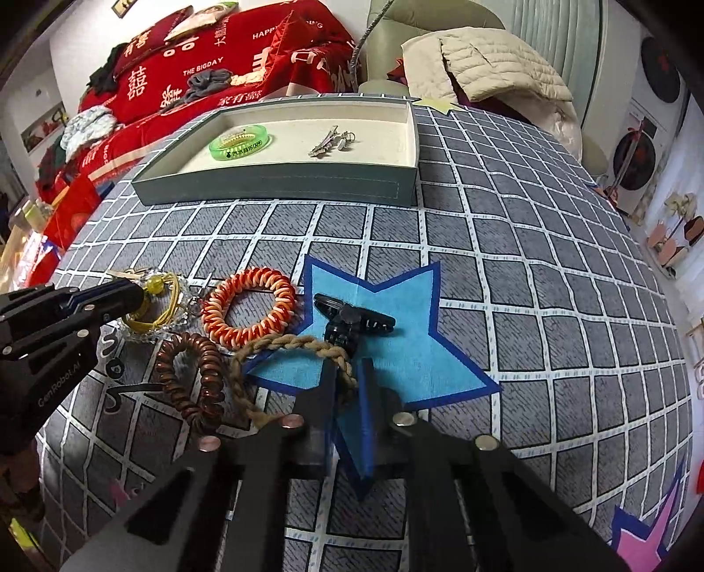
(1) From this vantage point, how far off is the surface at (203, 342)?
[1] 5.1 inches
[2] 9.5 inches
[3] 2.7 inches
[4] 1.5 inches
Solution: 1
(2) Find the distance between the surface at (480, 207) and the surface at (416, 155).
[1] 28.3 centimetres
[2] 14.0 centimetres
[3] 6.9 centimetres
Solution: 3
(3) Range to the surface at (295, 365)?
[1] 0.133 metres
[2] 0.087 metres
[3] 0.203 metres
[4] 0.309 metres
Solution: 1
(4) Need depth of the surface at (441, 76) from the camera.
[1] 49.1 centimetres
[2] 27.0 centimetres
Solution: 1
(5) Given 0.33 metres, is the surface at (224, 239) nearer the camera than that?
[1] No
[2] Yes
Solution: 2
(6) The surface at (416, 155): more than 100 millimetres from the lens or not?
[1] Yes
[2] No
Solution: 1
